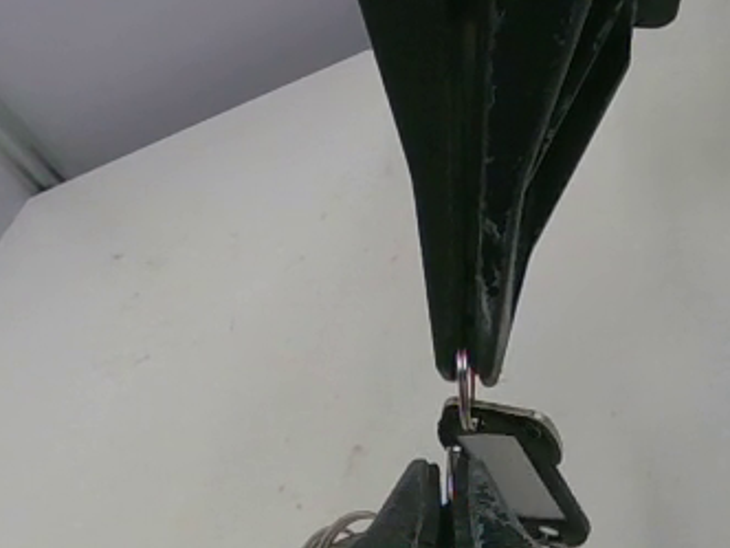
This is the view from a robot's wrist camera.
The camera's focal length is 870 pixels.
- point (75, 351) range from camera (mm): 587
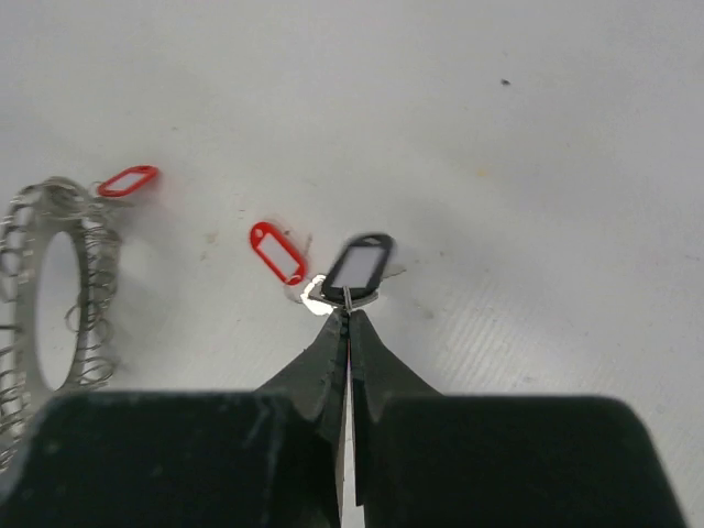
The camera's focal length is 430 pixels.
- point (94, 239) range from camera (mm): 300
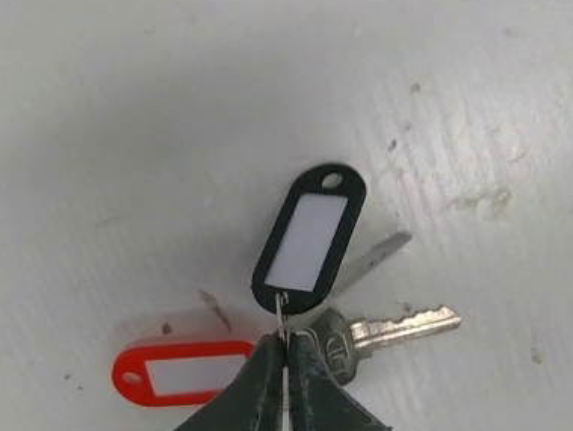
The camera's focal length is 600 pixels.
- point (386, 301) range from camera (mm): 175
